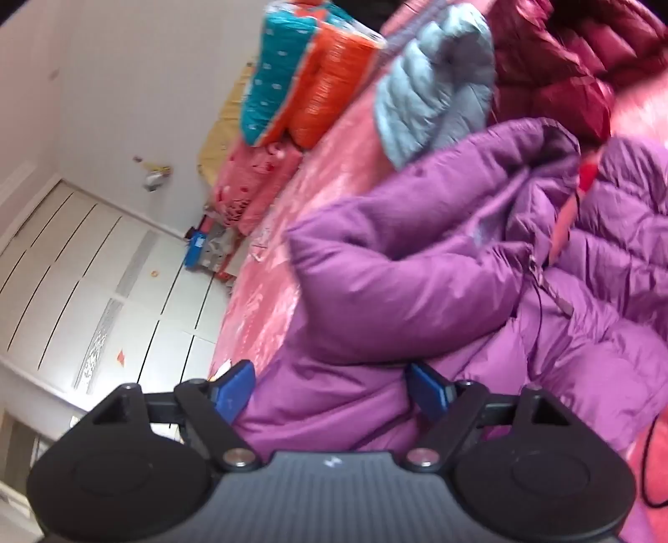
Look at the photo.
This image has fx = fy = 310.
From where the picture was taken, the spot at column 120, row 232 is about 2.033 m away.
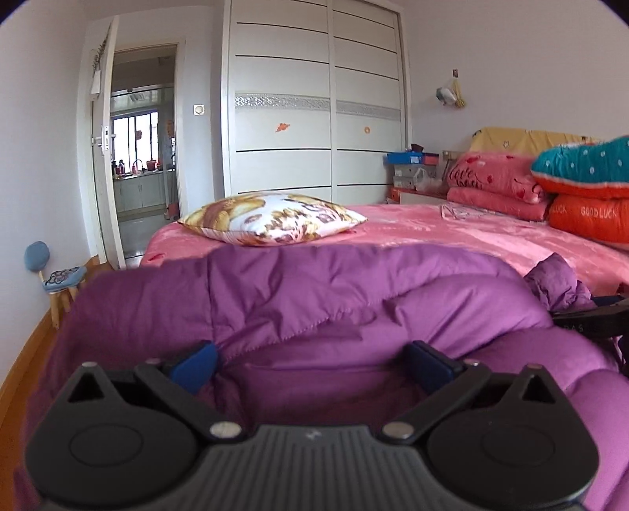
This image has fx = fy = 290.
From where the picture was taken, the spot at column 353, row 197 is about 2.259 m away.
